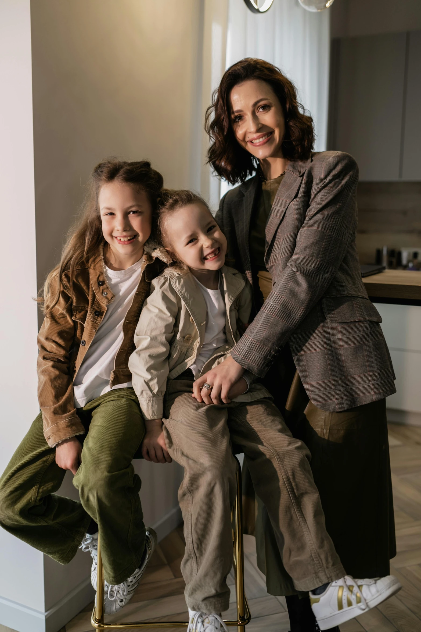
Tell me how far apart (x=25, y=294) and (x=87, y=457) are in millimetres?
567

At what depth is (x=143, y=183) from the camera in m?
1.46

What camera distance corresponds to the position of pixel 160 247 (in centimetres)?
145

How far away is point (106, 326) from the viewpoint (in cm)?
144

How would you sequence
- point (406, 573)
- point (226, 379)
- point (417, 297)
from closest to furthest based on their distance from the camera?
1. point (226, 379)
2. point (406, 573)
3. point (417, 297)

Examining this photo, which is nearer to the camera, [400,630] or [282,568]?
[282,568]

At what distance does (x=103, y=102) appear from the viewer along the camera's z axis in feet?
5.51

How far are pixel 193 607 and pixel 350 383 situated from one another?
0.64 metres

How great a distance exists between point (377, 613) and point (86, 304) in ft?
4.60

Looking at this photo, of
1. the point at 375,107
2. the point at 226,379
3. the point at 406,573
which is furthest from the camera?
the point at 375,107

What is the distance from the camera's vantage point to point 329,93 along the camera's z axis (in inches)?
162

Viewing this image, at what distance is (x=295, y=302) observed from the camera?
4.31 ft

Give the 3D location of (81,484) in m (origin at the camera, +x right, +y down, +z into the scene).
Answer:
(-0.30, 0.39, 1.20)

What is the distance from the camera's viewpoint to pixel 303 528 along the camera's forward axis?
1.16 meters

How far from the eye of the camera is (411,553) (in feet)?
6.87

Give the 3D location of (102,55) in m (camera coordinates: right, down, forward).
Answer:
(-0.34, -0.83, 1.66)

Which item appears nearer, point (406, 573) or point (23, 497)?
point (23, 497)

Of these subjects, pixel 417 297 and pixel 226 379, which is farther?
pixel 417 297

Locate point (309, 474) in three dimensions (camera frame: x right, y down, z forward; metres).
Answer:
(0.23, 0.36, 1.20)

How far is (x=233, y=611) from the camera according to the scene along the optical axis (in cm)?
177

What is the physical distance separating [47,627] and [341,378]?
3.95ft

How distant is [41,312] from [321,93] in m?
2.87

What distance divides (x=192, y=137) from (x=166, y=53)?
336 millimetres
